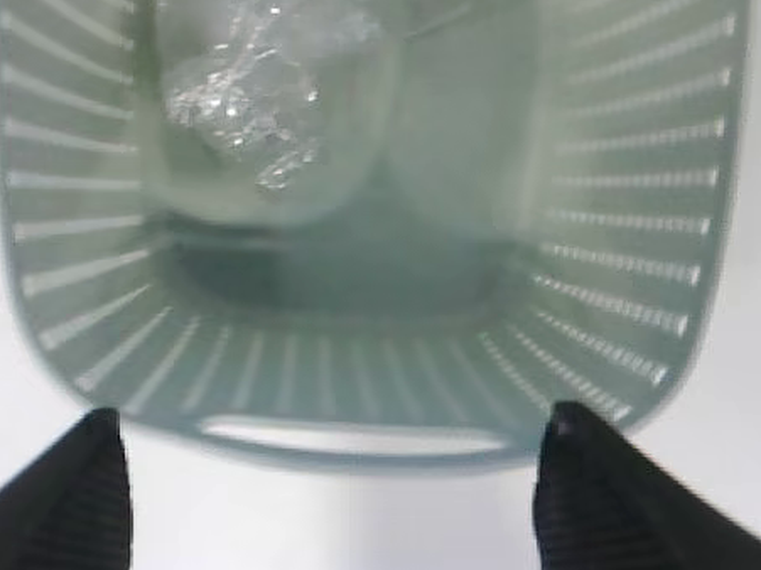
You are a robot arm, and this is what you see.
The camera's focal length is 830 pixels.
> How far should you strafe to line up with the basket located at x=640, y=220?
8.3 cm to the right.
> Going 6 cm along the direction the fingers point: short of the basket located at x=640, y=220 still? (yes/no)
Yes.
